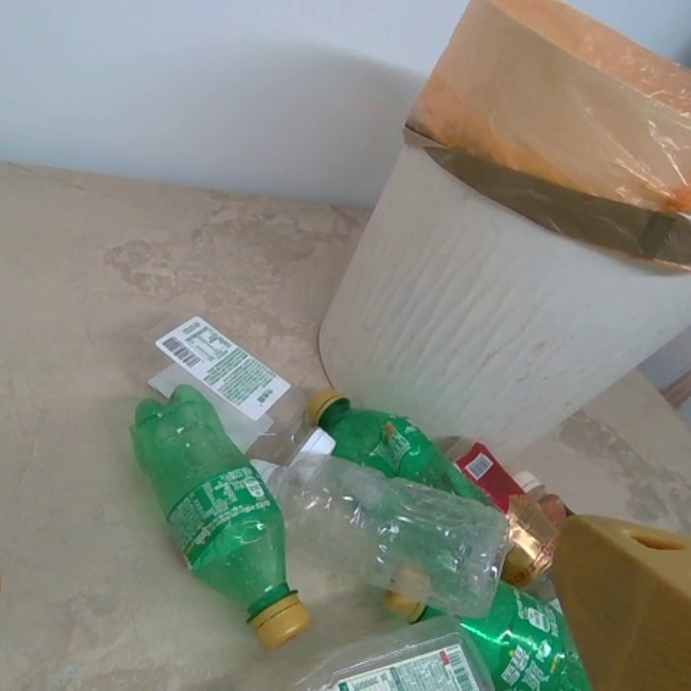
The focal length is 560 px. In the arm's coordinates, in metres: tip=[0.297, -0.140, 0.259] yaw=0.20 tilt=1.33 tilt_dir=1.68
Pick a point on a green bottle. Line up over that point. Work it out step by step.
Green bottle: at (220, 510)
Where the gripper would land: below the image
Error right in the image ~ 0.038 m
Error up in the image ~ 0.123 m
Image right, in the arm's axes = (cos(yaw), sin(yaw)) = (cos(0.20), sin(0.20)) = (0.980, 0.199)
Image up, in the arm's axes = (-sin(yaw), cos(yaw)) = (-0.199, 0.980)
Move = error right * image right + error up * image up = 0.038 * (0.980, 0.199) + 0.123 * (-0.199, 0.980) = (0.013, 0.128) m
Goal = tip + move = (0.297, -0.140) + (0.013, 0.128) = (0.310, -0.012) m
Length of the move = sqrt(0.013**2 + 0.128**2) = 0.129 m
Lined up to begin with (within 0.02 m)? 0.129 >= 0.02, so no
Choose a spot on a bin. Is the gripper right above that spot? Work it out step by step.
Bin: at (501, 317)
Where the gripper would land: below the image
Error right in the image ~ 0.186 m
Error up in the image ~ 0.234 m
Image right, in the arm's axes = (cos(yaw), sin(yaw)) = (cos(0.20), sin(0.20)) = (0.980, 0.199)
Image up, in the arm's axes = (-sin(yaw), cos(yaw)) = (-0.199, 0.980)
Move = error right * image right + error up * image up = 0.186 * (0.980, 0.199) + 0.234 * (-0.199, 0.980) = (0.136, 0.266) m
Goal = tip + move = (0.297, -0.140) + (0.136, 0.266) = (0.433, 0.126) m
Length of the move = sqrt(0.136**2 + 0.266**2) = 0.299 m
Lined up (within 0.02 m)? 0.299 >= 0.02, so no
